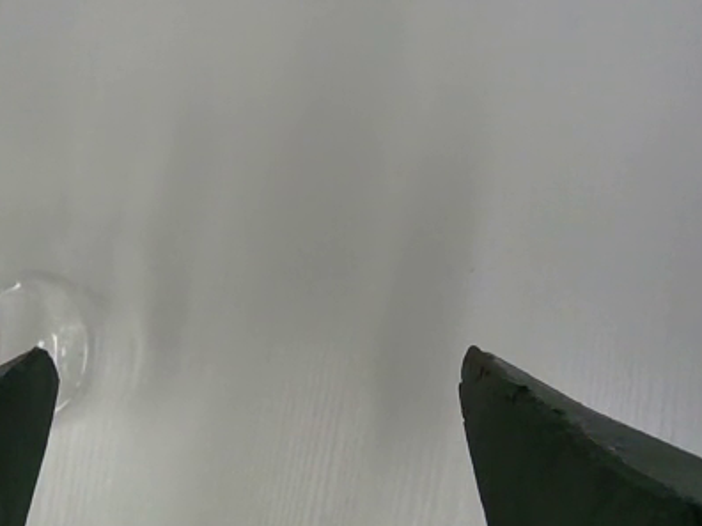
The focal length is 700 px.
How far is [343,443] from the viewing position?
34.1 cm

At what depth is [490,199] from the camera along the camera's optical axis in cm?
34.6

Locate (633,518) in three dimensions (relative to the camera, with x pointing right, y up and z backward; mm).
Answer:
(33, -30, -84)

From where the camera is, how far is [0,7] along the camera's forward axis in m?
0.409

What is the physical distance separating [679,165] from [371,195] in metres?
0.142

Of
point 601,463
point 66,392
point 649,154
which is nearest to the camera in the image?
point 601,463

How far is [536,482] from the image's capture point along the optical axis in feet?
0.366

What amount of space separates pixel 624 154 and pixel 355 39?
145 mm

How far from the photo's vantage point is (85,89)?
0.391m

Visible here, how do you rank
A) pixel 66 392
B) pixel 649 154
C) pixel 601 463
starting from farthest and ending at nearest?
pixel 66 392
pixel 649 154
pixel 601 463

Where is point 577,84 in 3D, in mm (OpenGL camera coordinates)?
(108, 86, -348)

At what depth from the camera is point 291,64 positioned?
0.373 metres

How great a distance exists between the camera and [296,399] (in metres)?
0.347

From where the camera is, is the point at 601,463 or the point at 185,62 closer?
the point at 601,463

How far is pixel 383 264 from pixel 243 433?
111 millimetres

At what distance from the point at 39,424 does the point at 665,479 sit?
0.361ft

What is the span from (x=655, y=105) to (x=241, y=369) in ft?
0.773

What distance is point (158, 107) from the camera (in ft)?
1.253

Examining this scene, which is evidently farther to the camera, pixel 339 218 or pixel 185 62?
pixel 185 62

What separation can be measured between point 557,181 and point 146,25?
0.241 meters

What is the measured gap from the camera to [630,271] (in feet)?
1.089

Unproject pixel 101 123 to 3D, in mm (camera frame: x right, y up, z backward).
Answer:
(-143, 81, -386)

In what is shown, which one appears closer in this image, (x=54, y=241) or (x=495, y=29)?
(x=495, y=29)
